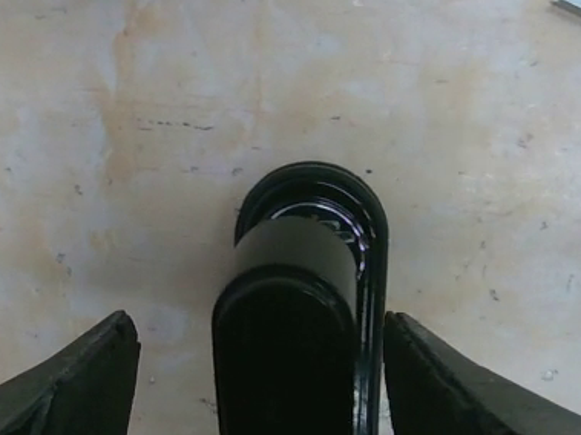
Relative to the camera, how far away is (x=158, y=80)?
164mm

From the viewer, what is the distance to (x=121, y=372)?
0.419 ft

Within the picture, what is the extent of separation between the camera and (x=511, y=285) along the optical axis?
0.165 m

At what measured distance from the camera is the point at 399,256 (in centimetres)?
16.6

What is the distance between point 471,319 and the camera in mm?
168

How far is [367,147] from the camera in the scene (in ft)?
0.530

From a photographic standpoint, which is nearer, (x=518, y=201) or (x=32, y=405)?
(x=32, y=405)

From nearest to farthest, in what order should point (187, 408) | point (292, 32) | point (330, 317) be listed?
point (330, 317) → point (292, 32) → point (187, 408)

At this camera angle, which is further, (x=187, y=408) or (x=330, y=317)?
(x=187, y=408)

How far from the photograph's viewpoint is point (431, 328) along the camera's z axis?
0.170 m

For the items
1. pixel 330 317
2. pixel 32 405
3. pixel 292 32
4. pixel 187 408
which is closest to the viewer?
pixel 32 405

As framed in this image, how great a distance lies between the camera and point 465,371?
103 millimetres

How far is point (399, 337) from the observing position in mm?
130

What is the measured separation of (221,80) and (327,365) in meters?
0.087

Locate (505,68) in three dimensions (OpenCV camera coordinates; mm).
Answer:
(53, -37, 155)

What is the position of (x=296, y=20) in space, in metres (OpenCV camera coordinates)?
(0.001, -0.050, 0.157)

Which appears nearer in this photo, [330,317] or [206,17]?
[330,317]

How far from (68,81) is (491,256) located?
126mm

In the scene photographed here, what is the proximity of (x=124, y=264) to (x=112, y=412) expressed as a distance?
2.45 inches

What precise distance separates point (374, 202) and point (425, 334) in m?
0.046

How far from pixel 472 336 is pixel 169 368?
0.295ft

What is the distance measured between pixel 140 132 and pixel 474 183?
92 millimetres

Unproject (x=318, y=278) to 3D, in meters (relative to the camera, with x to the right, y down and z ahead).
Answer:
(0.005, 0.011, 0.106)
